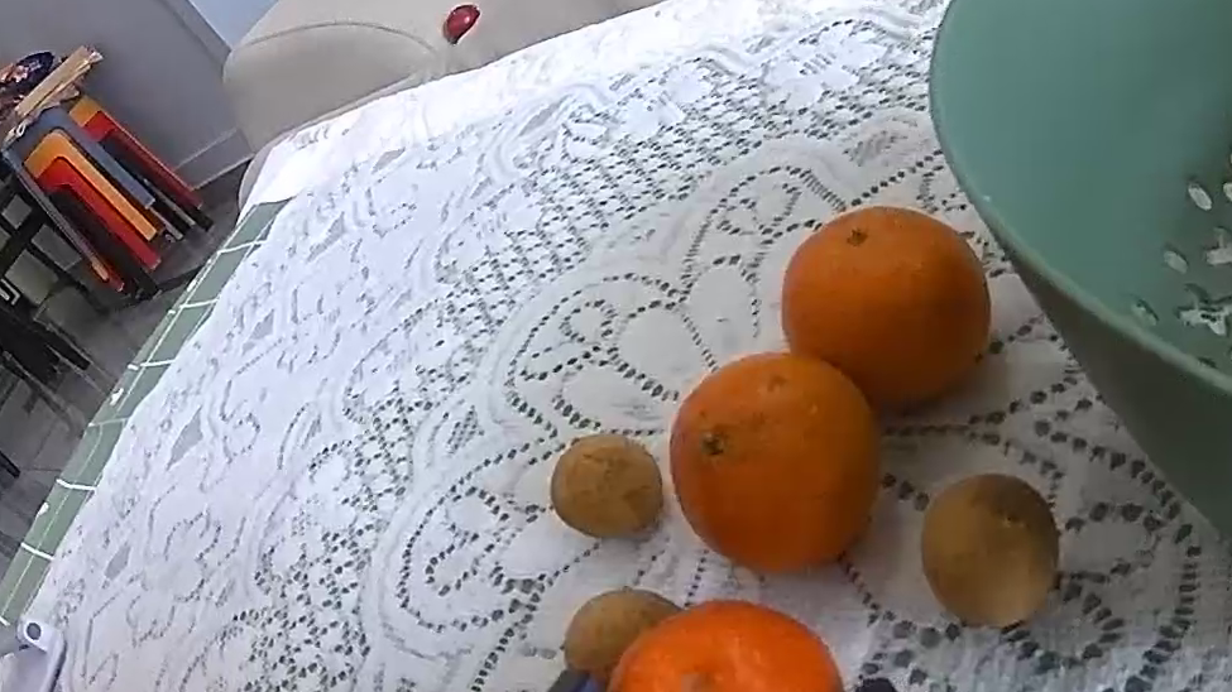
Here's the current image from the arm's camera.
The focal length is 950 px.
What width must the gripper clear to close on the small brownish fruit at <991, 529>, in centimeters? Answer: 2.4
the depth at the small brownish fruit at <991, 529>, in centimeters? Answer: 16.0
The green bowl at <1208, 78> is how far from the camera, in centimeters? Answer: 18.8
